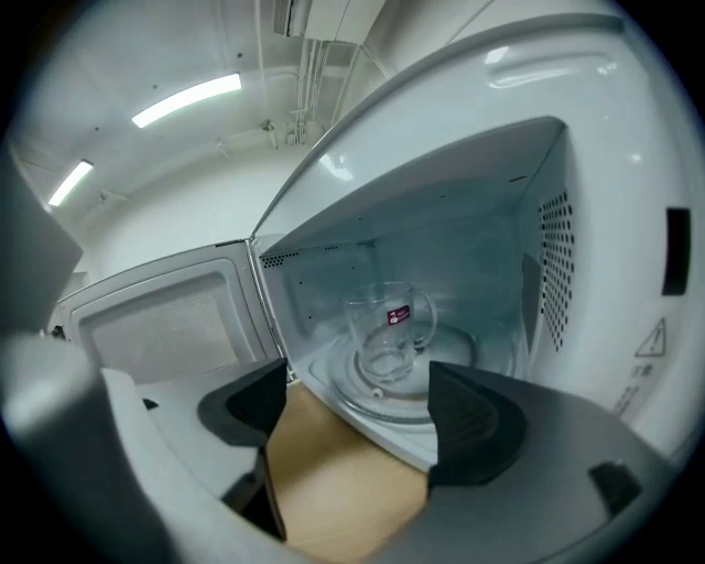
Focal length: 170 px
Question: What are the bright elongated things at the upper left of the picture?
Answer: They are lit ceiling lights.

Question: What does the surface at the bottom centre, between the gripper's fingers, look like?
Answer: It is a plain, light brown surface that looks like wood.

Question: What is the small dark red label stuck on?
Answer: The red label is on a clear glass cup with a handle.

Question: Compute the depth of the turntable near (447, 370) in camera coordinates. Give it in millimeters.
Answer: About 67 mm.

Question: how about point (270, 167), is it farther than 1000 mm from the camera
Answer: Yes.

